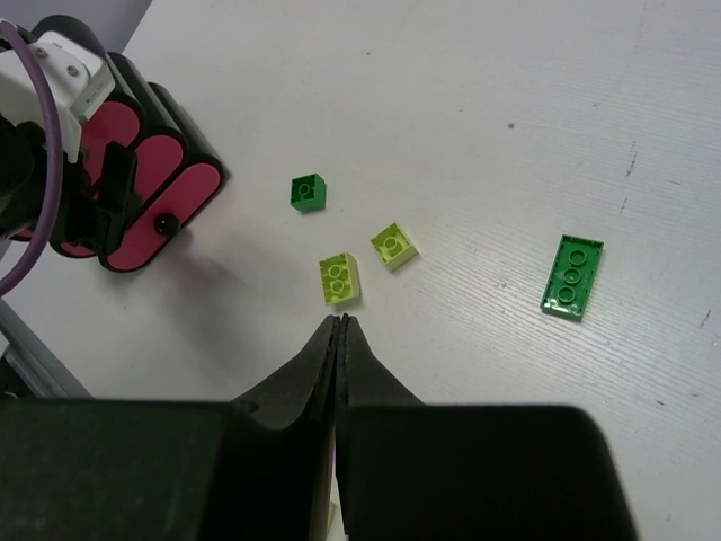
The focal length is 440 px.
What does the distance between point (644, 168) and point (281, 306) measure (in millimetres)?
360

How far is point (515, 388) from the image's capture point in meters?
0.354

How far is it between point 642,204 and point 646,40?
0.523 feet

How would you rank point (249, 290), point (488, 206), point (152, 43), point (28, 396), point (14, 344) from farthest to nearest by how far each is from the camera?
point (152, 43) → point (14, 344) → point (28, 396) → point (249, 290) → point (488, 206)

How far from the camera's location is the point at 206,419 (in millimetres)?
33

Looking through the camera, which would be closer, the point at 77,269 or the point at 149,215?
the point at 149,215

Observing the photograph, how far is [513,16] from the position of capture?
0.454 m

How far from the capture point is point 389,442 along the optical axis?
0.105ft

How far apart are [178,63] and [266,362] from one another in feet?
1.693

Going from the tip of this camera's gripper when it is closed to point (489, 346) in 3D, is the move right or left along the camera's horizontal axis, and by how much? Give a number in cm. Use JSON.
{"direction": "right", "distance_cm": 11.5}

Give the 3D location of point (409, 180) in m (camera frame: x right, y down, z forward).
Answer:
(0.050, -0.098, 0.450)

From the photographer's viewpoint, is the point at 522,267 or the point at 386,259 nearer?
the point at 522,267

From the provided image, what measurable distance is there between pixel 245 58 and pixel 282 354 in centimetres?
43.1

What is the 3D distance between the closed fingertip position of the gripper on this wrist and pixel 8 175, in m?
0.201

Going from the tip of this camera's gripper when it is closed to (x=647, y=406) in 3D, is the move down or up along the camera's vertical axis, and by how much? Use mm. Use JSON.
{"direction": "down", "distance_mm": 76}

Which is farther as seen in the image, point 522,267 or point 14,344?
point 14,344

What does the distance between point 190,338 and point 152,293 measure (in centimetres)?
9.9

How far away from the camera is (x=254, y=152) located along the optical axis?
1.830 ft

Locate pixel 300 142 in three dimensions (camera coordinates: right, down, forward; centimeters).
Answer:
(-7.3, -16.1, 52.9)

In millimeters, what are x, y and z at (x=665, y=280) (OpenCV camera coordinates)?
(231, 2, 332)

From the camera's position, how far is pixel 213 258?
0.535 metres

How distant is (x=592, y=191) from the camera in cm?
37.3

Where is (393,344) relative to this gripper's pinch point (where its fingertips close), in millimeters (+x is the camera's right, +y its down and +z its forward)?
(37, 45, 258)

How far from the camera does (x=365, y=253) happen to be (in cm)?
44.8

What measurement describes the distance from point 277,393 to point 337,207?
1.338 feet

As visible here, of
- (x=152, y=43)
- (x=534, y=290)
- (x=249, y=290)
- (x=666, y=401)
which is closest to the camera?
(x=666, y=401)

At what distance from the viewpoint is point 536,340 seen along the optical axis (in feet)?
1.174
